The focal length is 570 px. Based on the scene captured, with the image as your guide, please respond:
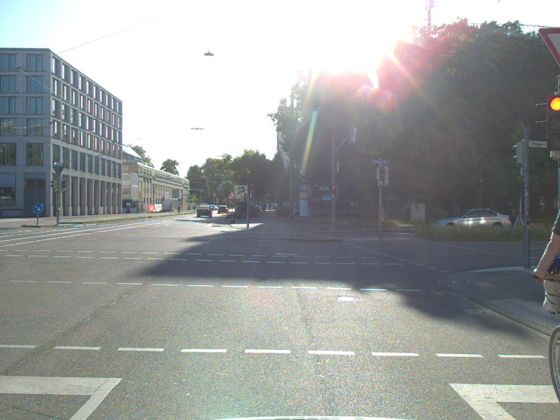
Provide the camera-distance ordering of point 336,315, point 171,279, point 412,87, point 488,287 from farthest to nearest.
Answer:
point 412,87, point 171,279, point 488,287, point 336,315

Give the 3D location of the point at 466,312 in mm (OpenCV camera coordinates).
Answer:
(2932, 1539, 8856)

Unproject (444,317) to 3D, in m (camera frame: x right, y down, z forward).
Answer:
(2.46, 1.52, 8.39)

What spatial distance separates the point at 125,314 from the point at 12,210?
7771cm

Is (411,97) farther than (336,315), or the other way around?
(411,97)

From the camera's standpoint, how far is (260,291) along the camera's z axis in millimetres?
10583

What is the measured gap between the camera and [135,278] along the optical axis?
12.2 meters

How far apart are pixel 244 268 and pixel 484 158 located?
3303 centimetres

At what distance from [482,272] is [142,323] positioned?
30.2 feet

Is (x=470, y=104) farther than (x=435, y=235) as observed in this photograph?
Yes

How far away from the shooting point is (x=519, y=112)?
142 ft

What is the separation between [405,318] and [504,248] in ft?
45.6

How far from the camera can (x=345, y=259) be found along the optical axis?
684 inches

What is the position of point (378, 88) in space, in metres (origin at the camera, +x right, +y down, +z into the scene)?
(7.72, -9.01, 43.91)

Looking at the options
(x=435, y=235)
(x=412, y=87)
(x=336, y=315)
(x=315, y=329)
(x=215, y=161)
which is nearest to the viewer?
(x=315, y=329)

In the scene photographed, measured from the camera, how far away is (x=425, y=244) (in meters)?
22.5

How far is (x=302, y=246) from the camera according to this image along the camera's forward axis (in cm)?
2187

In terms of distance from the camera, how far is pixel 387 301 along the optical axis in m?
9.84

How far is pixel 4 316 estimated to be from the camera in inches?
313

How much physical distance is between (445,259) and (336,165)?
25.0 meters

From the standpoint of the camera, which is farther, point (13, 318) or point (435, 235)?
point (435, 235)

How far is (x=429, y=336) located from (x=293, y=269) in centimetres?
744

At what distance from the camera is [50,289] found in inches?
407
